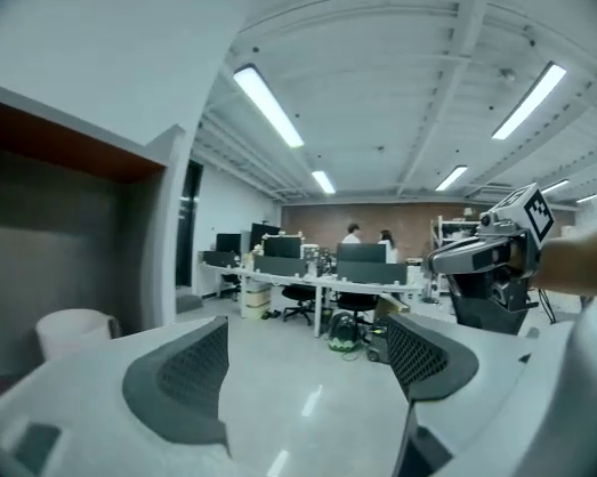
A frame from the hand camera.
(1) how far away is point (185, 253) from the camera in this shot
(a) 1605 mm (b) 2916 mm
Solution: (b) 2916 mm
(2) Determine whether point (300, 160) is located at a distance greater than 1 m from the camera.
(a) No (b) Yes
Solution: (b) Yes
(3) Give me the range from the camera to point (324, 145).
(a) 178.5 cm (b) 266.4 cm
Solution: (b) 266.4 cm
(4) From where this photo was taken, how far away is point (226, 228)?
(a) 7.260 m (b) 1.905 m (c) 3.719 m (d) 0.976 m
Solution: (c) 3.719 m
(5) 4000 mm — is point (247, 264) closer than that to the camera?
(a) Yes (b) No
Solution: (a) Yes
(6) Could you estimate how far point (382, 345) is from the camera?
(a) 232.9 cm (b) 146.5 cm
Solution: (b) 146.5 cm
